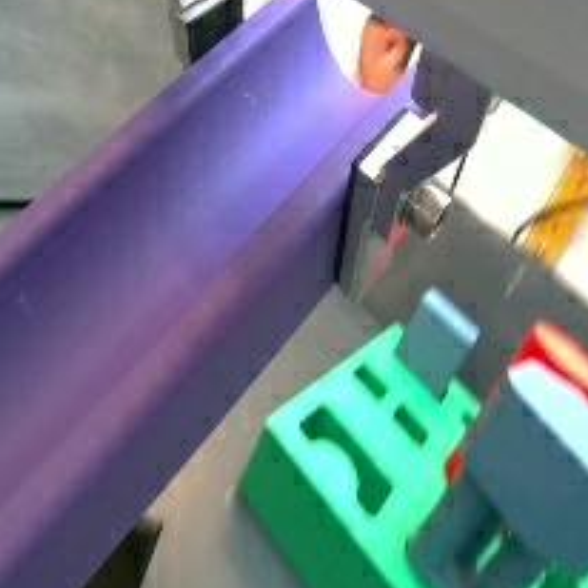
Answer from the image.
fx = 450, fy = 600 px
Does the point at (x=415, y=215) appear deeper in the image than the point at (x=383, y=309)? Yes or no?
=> No
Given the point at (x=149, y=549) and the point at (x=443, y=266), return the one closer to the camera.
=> point at (x=149, y=549)
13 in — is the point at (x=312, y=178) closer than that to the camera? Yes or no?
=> Yes
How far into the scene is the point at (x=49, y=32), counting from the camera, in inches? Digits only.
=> 16.1
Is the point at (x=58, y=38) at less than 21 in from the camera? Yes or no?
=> Yes
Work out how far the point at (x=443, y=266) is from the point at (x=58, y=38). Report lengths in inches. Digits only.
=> 17.8
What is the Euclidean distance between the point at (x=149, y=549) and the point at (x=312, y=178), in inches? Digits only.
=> 4.9
